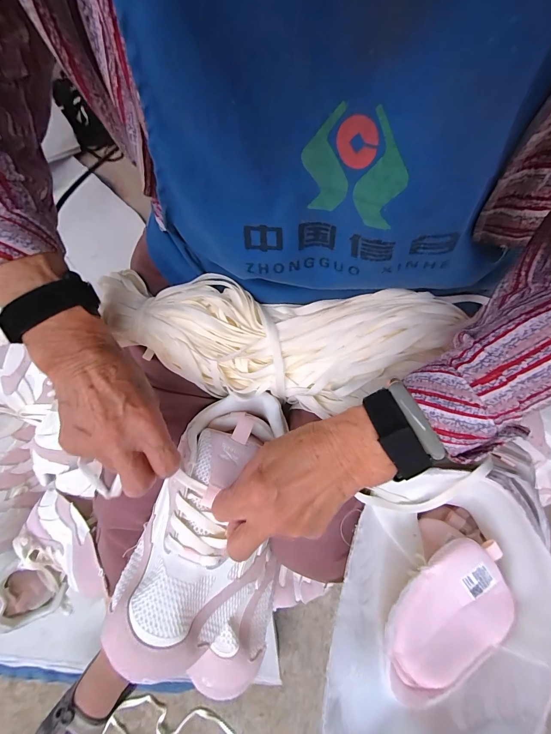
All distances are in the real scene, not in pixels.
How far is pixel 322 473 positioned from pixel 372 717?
0.579 feet

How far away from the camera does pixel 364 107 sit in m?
0.164

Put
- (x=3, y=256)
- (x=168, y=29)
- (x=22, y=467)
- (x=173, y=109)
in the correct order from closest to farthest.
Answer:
(x=168, y=29)
(x=173, y=109)
(x=3, y=256)
(x=22, y=467)

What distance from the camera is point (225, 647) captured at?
0.954 feet

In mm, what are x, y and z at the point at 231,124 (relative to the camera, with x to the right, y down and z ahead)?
(-25, -135, 181)

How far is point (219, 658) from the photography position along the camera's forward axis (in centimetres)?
29.1

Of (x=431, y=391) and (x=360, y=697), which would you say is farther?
(x=360, y=697)

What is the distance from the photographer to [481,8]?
11.6 centimetres

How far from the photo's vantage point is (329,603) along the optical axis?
2.013 ft

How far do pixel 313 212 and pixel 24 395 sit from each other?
0.523 meters

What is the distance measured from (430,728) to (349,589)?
0.096m

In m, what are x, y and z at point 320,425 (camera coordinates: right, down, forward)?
(0.034, 0.044, 0.244)

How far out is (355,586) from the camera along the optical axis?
25.3cm

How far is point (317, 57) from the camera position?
0.495ft

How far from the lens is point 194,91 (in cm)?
16.8

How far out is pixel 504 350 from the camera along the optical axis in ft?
0.643

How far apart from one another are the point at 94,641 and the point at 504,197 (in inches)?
34.62

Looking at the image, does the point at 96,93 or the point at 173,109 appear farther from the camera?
the point at 96,93

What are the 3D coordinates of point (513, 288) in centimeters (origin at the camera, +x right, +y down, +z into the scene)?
(18.9, -6.2, 25.8)

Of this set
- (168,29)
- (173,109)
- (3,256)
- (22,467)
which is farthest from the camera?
(22,467)

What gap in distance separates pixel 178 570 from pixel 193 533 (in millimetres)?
30

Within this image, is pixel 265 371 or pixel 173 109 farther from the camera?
pixel 265 371

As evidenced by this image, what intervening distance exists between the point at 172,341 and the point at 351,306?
17.6 centimetres
